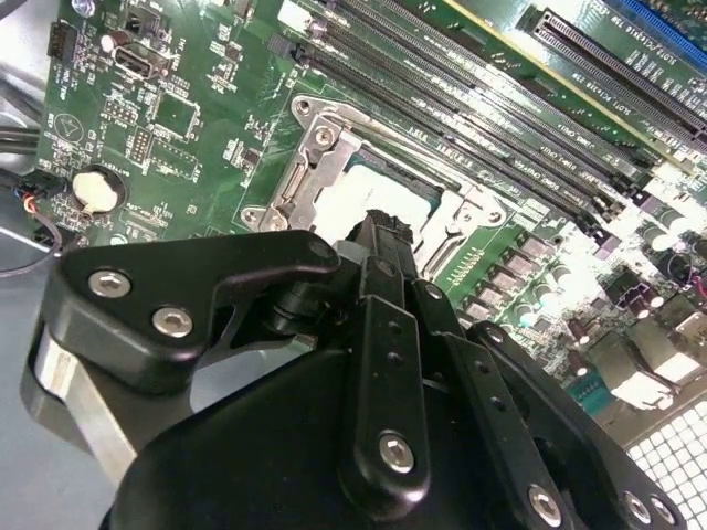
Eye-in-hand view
What is the depth value of the spot at pixel column 699, row 160?
A) 7.7 centimetres
B) 17.4 centimetres
C) 11.6 centimetres
D) 26.2 centimetres
Answer: B
What is the depth value of the spot at pixel column 593, row 197?
A) 7.5 centimetres
B) 4.8 centimetres
C) 18.1 centimetres
D) 11.6 centimetres
Answer: C
What is the depth value of the spot at pixel column 248, row 311?
A) 10.6 centimetres
B) 6.4 centimetres
Answer: A
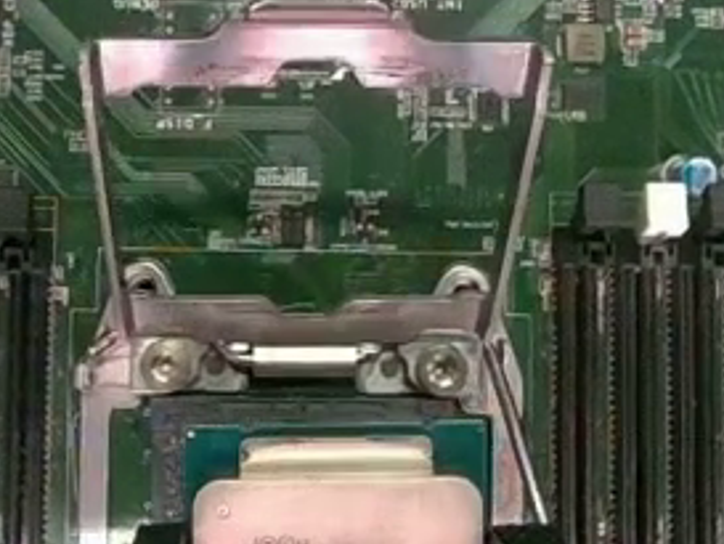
What is the depth value of the spot at pixel column 43, row 322?
A) 29.5 centimetres
B) 6.6 centimetres
C) 17.9 centimetres
D) 10.9 centimetres
Answer: C
What is the depth value of the spot at pixel column 653, row 144?
A) 8.7 centimetres
B) 41.0 centimetres
C) 18.9 centimetres
Answer: C
What is the depth value of the spot at pixel column 226, row 399?
A) 16.8 centimetres
B) 25.6 centimetres
Answer: A
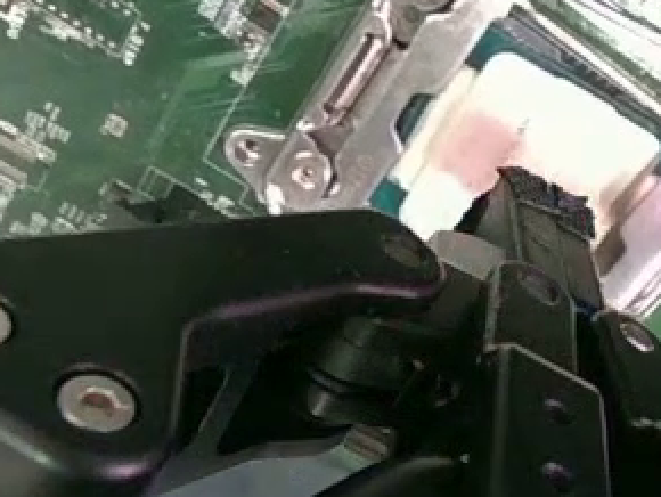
What is the depth value of the spot at pixel column 147, row 26?
A) 10.0 centimetres
B) 3.0 centimetres
C) 5.4 centimetres
D) 18.4 centimetres
Answer: D
What is the depth value of the spot at pixel column 447, row 149?
A) 17.6 centimetres
B) 5.9 centimetres
C) 10.2 centimetres
Answer: A
What is the depth value of the spot at pixel column 539, row 354?
A) 22.2 centimetres
B) 10.4 centimetres
Answer: B
